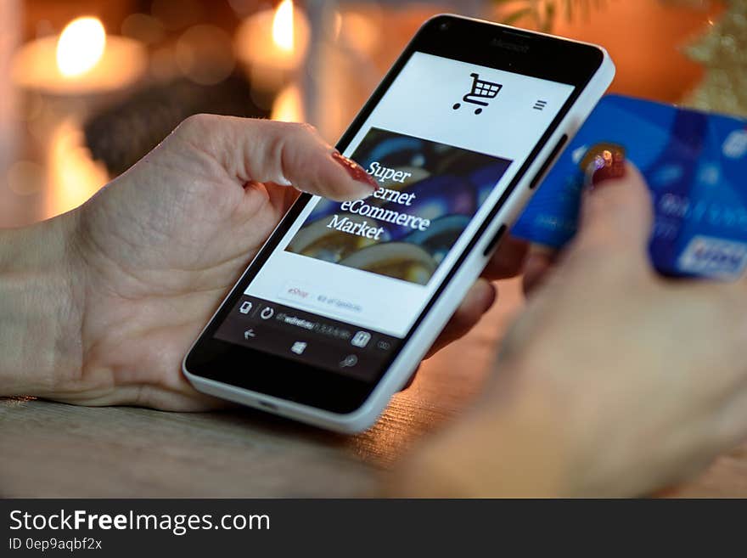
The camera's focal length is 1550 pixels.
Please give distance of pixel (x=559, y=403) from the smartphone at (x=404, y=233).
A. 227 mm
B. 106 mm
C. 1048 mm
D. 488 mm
B.
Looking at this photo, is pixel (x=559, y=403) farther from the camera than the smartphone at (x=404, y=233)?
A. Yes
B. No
B.
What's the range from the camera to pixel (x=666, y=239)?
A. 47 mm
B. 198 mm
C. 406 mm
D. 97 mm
C.
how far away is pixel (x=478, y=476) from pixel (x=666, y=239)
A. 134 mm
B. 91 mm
B.
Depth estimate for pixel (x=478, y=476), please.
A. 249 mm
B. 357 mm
B.
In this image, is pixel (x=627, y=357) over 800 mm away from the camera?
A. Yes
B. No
B.
